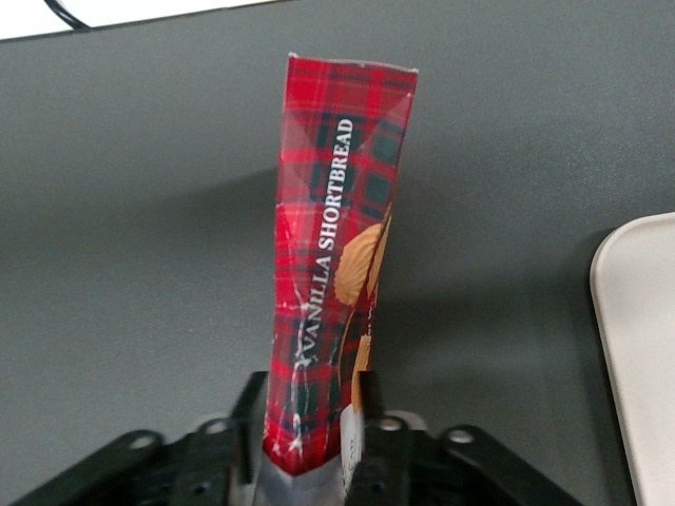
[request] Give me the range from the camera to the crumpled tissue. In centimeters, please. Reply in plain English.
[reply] I can't tell, because I don't see any crumpled tissue.
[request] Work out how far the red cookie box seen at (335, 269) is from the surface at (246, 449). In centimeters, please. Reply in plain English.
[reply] I get 6.1cm.
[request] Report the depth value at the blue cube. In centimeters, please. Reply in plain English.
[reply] I can't tell, because I don't see any blue cube.
